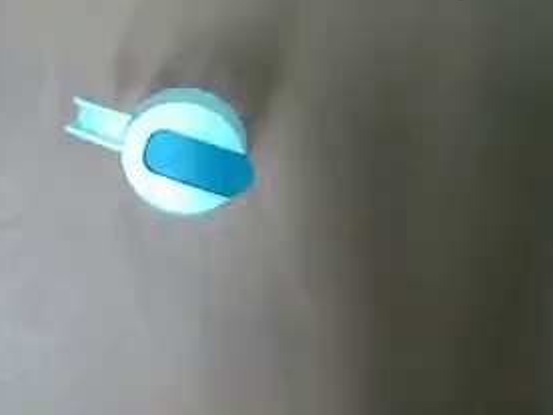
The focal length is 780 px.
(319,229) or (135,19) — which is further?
(319,229)

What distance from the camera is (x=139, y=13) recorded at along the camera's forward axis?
21.68 inches

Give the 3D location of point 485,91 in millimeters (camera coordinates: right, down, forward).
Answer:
(146, -82, 587)

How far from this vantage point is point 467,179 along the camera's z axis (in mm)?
594

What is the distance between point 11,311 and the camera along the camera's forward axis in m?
0.567

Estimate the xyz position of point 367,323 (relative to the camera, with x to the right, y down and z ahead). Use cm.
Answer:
(6.7, 8.8, 60.1)

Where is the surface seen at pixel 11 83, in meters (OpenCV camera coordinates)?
(-0.191, -0.090, 0.546)

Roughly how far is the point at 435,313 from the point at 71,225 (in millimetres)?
281

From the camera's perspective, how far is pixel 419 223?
595 millimetres

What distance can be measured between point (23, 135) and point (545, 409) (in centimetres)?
44.9

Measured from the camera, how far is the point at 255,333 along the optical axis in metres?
0.592

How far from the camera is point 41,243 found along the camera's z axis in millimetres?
563

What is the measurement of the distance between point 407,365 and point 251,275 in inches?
5.48

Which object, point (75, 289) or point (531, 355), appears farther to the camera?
point (531, 355)

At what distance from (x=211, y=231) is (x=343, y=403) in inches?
6.67

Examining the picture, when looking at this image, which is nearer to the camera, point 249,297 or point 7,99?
point 7,99

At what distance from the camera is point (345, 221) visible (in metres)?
0.588

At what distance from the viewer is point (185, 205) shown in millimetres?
375

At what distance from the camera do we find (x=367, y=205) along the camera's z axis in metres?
0.589

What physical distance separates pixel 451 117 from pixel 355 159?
74mm

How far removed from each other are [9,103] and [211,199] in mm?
248
